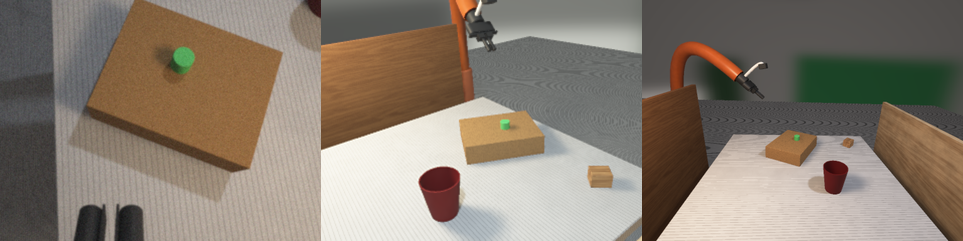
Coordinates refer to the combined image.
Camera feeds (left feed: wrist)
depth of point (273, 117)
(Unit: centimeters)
Approx. 41.8 cm.
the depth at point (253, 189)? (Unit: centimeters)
Approx. 38.3 cm.
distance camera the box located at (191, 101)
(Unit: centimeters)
Approx. 34.5 cm.
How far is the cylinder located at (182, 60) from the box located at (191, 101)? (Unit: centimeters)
Approx. 5.2 cm.
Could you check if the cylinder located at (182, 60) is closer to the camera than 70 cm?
Yes.
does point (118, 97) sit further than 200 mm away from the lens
Yes.
